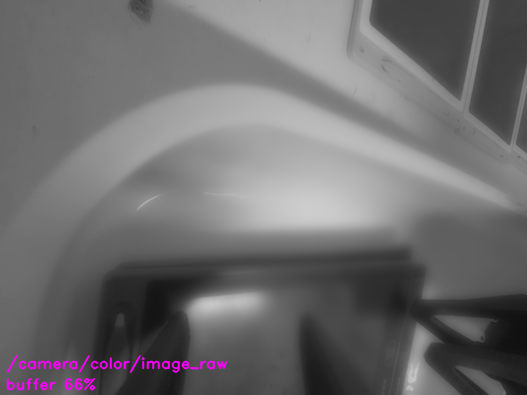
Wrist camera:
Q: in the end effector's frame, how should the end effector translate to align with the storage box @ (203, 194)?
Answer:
left by 0.5 inches, up by 1.2 inches
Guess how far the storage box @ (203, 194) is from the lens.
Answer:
4.9 inches
